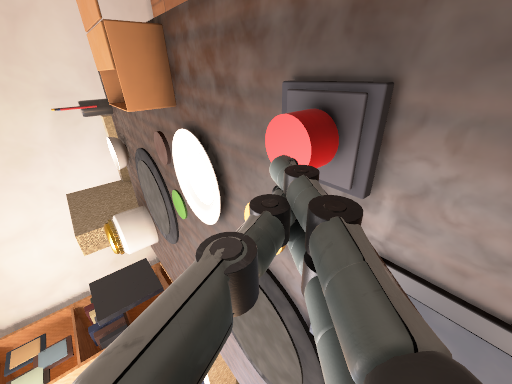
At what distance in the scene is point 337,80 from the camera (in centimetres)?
21.7

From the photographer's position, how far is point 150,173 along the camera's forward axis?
32.73 inches

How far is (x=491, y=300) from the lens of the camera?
178mm

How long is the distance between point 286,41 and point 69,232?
2.85 meters

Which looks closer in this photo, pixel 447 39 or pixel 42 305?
pixel 447 39

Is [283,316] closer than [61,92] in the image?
Yes

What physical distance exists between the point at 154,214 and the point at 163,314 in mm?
1046

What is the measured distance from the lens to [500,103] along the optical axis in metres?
0.14

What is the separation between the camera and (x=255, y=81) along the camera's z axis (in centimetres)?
30.1

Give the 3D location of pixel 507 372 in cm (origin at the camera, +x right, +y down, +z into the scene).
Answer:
(18.9, 13.6, 17.7)

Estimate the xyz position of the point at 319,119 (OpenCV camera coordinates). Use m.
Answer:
(0.054, -0.061, 0.199)

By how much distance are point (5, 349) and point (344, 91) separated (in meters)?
3.40

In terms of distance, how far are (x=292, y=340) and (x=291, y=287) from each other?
0.10 meters

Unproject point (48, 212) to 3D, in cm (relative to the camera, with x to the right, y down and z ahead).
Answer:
(-190.2, 18.8, 215.6)

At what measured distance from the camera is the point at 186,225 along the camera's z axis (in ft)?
2.46

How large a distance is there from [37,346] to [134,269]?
0.96 metres

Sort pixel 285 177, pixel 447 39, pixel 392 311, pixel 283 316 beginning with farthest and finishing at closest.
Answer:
pixel 283 316, pixel 447 39, pixel 285 177, pixel 392 311

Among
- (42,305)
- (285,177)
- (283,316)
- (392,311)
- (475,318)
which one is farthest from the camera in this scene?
(42,305)

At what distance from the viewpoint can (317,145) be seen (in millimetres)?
191

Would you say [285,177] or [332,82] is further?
[332,82]

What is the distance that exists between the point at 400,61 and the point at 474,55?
4.3cm

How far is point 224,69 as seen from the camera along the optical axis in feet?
1.13

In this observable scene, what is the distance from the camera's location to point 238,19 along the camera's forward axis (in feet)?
0.95
